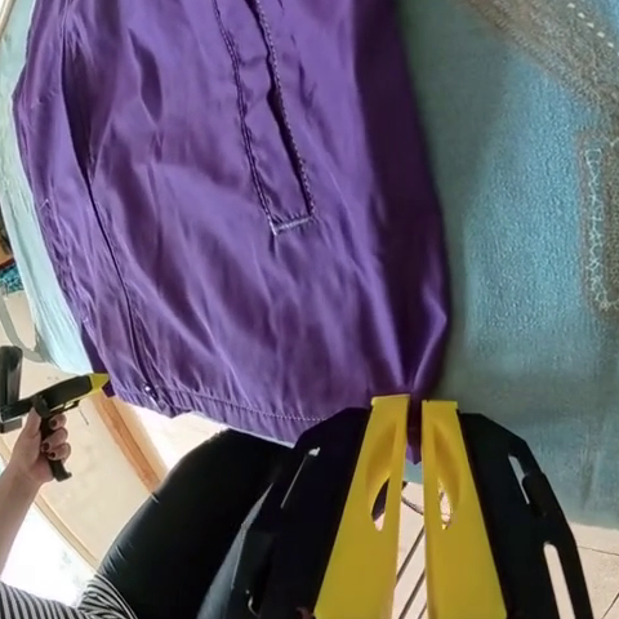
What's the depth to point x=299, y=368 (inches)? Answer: Roughly 8.5 inches
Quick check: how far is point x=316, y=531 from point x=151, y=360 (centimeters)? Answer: Roughly 32.5 centimeters
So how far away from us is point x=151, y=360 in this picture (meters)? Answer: Roughly 0.352 meters
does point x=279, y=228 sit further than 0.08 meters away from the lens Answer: Yes
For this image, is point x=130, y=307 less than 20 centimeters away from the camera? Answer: No
